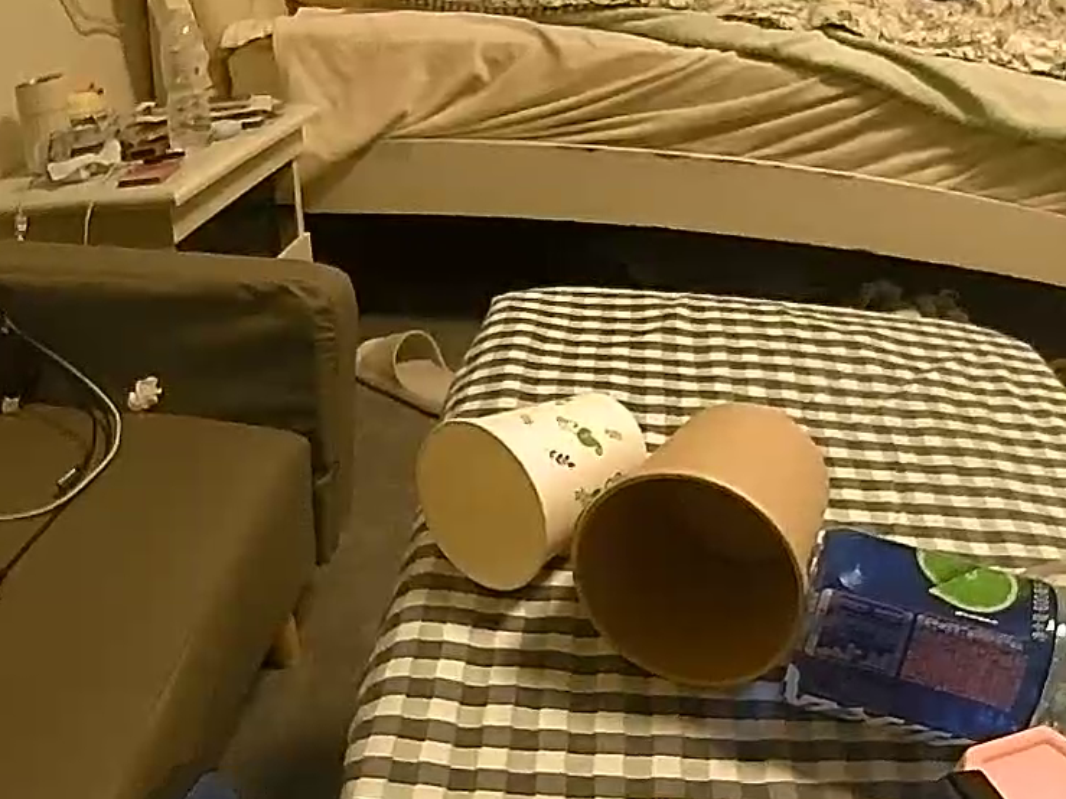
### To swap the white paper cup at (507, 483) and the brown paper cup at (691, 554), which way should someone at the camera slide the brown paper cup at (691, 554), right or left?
left

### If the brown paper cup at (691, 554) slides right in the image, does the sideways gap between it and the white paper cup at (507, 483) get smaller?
no

